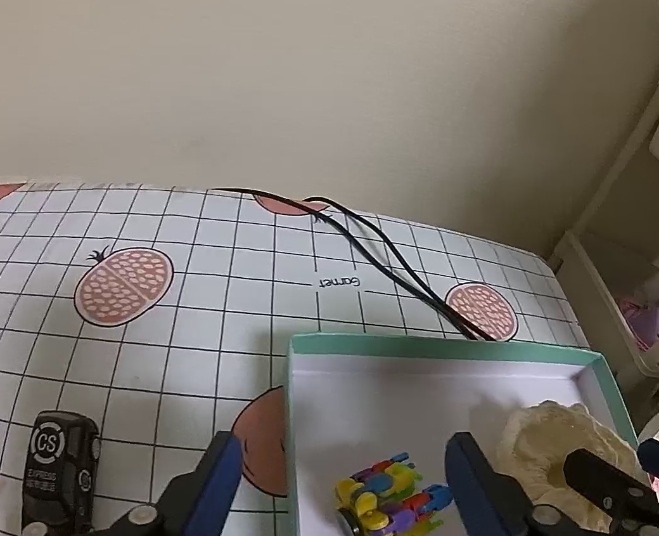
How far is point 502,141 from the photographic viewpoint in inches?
13.94

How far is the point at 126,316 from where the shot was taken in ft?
0.677

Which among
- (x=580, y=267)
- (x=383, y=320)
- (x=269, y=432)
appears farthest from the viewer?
(x=580, y=267)

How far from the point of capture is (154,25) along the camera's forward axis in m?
0.257

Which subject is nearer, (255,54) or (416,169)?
(255,54)

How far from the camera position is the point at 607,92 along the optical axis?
0.307m

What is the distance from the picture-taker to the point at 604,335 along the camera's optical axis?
333 millimetres

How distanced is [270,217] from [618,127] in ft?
1.293

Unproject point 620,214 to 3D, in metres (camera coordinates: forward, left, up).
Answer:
(0.403, -0.375, 0.088)

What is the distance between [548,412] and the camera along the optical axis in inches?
7.07

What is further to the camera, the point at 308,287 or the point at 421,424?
the point at 308,287

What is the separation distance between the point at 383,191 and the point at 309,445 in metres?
0.277

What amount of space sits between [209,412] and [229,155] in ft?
0.790

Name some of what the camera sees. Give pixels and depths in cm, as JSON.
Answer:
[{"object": "knobbly plastic block toy", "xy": [391, 506], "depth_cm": 12.9}, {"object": "counter", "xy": [26, 309], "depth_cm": 19.0}, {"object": "boxy black toy car", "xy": [59, 477], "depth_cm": 11.1}]

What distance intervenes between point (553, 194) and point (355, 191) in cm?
23.4

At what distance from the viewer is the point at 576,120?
0.335 m

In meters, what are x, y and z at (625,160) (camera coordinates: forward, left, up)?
(0.348, -0.340, 0.144)

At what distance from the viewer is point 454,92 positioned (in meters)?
0.316
